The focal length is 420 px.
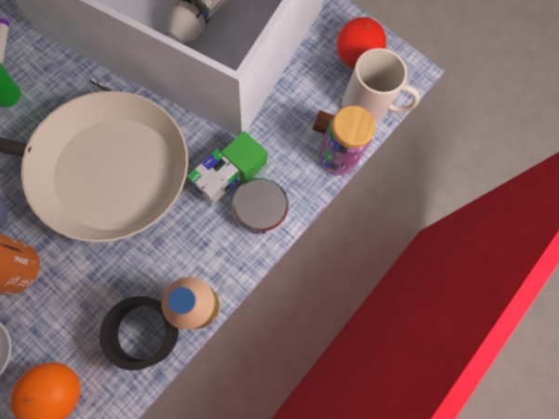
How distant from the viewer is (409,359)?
0.61 m

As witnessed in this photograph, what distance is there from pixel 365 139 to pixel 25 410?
0.55 m

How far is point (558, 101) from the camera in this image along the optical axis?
1506mm

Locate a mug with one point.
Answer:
(379, 77)

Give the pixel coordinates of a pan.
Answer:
(102, 165)

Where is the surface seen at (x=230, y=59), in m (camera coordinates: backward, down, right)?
(-0.729, -0.262, -0.085)

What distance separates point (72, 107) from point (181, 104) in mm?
165

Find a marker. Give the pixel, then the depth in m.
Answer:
(0, 40), 0.698 m

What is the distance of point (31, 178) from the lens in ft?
2.03

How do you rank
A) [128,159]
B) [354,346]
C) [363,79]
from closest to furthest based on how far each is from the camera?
[128,159] < [363,79] < [354,346]

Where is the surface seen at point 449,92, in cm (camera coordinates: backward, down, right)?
(-148.8, -41.8, 60.8)

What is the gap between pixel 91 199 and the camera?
2.120 feet

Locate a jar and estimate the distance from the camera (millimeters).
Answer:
(346,140), 569 millimeters

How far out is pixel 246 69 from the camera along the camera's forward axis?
21.13 inches

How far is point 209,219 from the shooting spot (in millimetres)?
653

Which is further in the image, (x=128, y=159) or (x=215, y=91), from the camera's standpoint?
(x=128, y=159)

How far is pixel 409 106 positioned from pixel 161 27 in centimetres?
45.2

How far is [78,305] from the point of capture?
607 millimetres

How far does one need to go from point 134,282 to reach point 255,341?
67.7 centimetres

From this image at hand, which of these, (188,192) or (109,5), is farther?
(109,5)

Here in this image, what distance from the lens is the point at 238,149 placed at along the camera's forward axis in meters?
0.63
